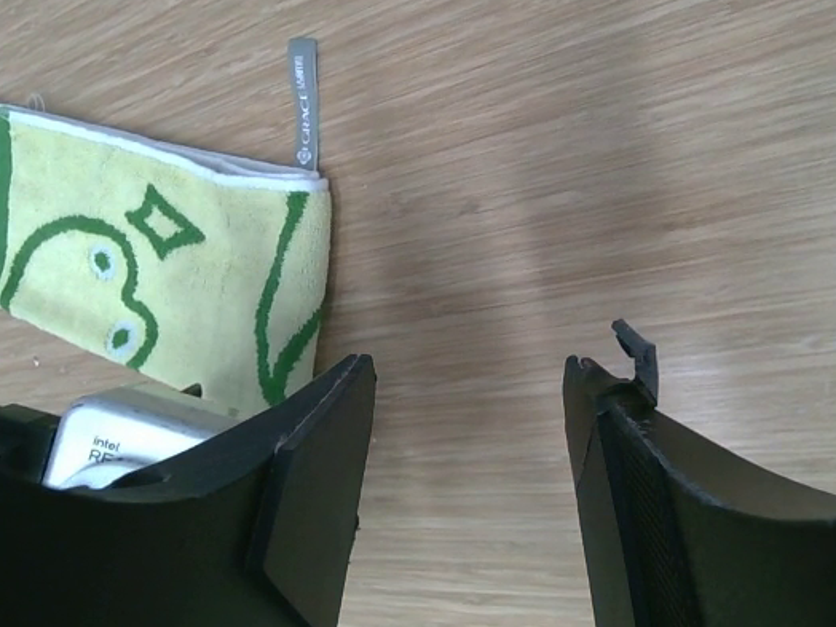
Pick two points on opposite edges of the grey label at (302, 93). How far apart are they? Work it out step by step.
True span ≈ 5.6 cm
Endpoints: (302, 38), (304, 168)
Span in the image = √((304 − 302)² + (168 − 38)²) = 130 px
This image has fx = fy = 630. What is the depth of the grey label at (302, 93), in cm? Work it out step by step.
Distance = focal length × true span ÷ span in the image = 630 × 5.6 ÷ 130 = 27.1 cm
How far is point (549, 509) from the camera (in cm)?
27.2
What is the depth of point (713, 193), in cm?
22.2
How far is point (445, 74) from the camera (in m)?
0.252
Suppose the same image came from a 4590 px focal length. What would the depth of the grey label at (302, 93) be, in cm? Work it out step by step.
Distance = focal length × true span ÷ span in the image = 4590 × 5.6 ÷ 130 = 197.7 cm
